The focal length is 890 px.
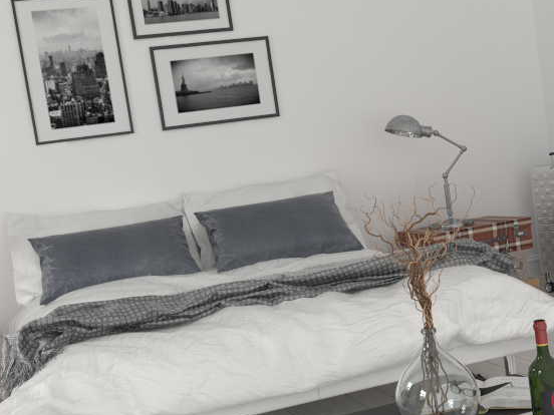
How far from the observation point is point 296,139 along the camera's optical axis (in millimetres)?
5518

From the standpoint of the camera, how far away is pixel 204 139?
5363mm

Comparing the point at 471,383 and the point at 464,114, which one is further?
the point at 464,114

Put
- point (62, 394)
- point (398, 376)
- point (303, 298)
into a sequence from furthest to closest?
point (303, 298) → point (398, 376) → point (62, 394)

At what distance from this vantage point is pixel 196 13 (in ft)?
17.5

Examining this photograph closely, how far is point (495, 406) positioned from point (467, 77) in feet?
12.5

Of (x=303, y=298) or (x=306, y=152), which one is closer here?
(x=303, y=298)

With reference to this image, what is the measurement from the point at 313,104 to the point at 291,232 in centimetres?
108

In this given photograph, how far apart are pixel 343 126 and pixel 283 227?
107 cm

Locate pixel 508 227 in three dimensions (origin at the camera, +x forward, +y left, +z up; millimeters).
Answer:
(5129, -1351, -113)

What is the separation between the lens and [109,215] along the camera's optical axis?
496 centimetres

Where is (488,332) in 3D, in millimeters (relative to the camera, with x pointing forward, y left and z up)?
(3229, -780, -461)

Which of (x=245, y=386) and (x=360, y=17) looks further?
(x=360, y=17)

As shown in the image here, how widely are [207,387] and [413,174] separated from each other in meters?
3.11

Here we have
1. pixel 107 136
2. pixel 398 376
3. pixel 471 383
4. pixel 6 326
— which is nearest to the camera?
pixel 471 383

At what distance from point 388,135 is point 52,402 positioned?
3368mm

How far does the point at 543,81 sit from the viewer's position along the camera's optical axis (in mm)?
5973

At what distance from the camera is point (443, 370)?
2.14m

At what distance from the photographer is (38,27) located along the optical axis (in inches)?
201

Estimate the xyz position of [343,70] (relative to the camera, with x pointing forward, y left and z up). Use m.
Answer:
(5.60, -0.42, 0.86)

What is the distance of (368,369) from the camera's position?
3.11 m

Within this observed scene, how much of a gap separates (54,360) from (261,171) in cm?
258

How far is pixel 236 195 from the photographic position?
5.13 metres
